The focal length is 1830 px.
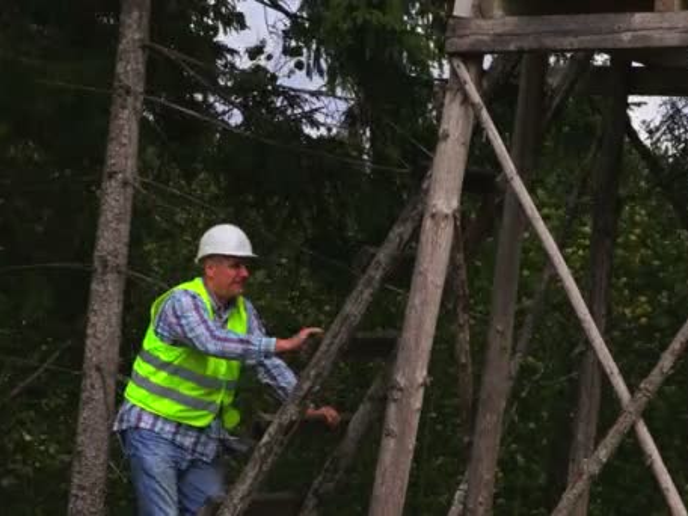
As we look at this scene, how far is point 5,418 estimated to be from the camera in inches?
515

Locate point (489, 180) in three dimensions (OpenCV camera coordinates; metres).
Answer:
(0.68, -0.36, 8.51)

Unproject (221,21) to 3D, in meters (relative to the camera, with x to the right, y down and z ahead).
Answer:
(-0.80, -1.54, 11.88)

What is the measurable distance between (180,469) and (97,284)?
261 cm

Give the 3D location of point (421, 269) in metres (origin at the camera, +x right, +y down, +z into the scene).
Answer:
(0.31, 0.04, 7.24)

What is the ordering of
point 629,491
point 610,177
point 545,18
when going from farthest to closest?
point 629,491 → point 610,177 → point 545,18

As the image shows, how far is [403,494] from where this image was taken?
7.21 m

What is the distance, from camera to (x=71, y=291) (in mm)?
11739

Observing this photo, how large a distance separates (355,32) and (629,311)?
431 cm

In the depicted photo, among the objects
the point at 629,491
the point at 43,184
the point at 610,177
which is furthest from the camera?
the point at 629,491

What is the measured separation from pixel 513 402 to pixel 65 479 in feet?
11.0

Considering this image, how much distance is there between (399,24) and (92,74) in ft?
6.34

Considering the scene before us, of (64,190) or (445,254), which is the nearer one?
(445,254)

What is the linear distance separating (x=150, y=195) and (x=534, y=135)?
7.75 feet

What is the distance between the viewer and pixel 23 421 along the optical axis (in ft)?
42.9

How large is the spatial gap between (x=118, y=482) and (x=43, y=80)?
4432 mm

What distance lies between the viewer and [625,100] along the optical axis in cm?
923

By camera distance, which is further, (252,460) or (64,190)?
(64,190)

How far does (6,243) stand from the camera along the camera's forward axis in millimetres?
11552

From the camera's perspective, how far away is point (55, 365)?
484 inches

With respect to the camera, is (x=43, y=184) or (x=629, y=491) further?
(x=629, y=491)

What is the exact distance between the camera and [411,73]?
10616 mm

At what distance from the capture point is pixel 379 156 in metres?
11.2
